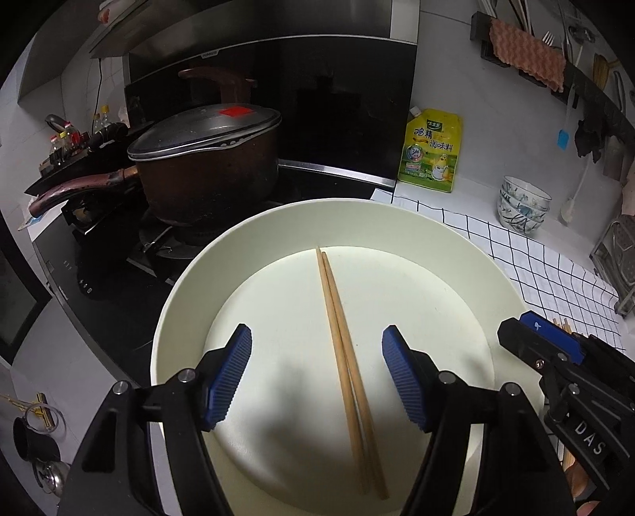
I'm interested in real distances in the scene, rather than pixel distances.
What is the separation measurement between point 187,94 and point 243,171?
1.579 feet

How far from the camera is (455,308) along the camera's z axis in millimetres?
219

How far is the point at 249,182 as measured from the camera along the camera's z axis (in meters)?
0.239

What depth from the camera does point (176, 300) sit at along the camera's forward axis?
149 mm

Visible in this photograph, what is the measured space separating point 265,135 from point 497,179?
1.661 feet

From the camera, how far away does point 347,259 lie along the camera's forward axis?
10.23 inches

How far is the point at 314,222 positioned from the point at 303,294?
2.97 inches

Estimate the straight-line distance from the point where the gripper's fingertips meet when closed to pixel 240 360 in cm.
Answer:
4.7

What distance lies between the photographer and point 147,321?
21.9 centimetres

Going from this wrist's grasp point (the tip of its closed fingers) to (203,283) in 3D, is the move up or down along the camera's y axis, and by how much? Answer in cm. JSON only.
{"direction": "up", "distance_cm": 2.0}

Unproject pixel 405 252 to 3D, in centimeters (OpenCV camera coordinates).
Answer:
(9.8, -1.5, 25.9)

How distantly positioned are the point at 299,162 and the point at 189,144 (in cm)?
35.4

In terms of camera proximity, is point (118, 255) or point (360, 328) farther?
point (118, 255)

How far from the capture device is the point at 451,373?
7.2 centimetres

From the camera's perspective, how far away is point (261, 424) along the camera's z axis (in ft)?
0.462

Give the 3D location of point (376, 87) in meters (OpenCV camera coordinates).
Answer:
(0.105, -0.319, 0.339)

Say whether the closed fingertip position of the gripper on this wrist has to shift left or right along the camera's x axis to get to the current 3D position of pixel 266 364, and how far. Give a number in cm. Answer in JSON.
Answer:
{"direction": "left", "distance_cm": 3.9}

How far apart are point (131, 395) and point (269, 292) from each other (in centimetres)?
17.1

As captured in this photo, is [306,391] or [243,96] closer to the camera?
[306,391]

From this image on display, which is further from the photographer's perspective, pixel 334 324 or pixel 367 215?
pixel 367 215

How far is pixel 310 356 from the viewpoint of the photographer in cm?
18.3

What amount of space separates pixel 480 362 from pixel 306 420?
16.2 cm

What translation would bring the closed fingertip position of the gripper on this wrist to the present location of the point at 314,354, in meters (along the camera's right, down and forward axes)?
(-0.002, 0.036, 0.054)

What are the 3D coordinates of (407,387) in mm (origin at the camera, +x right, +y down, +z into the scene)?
(34, 46, 80)

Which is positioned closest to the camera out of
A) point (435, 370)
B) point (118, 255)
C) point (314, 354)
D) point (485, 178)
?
point (435, 370)

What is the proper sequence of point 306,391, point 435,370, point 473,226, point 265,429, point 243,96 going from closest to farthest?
point 435,370, point 265,429, point 306,391, point 243,96, point 473,226

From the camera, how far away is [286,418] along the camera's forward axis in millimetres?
146
